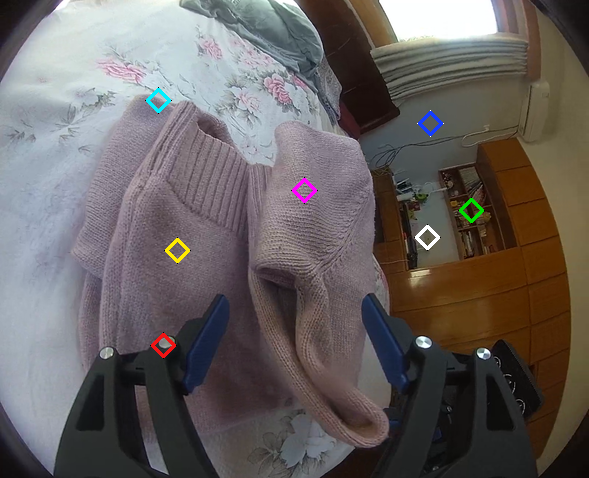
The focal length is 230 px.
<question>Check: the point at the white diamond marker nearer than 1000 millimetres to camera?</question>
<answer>No</answer>
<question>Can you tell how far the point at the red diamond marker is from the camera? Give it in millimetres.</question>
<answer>70 millimetres.</answer>
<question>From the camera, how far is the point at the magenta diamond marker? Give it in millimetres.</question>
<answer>About 153 millimetres.</answer>
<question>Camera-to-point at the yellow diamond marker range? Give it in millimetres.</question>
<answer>It's about 138 millimetres away.</answer>
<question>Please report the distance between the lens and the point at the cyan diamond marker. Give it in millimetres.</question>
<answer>Roughly 131 millimetres.</answer>
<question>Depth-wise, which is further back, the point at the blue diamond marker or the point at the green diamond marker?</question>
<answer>The point at the green diamond marker, by depth.</answer>
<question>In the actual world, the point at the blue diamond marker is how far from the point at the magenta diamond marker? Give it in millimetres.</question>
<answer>About 2312 millimetres, straight-line.</answer>
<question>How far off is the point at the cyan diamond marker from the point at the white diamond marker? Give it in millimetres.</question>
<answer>Roughly 2880 millimetres in a straight line.</answer>
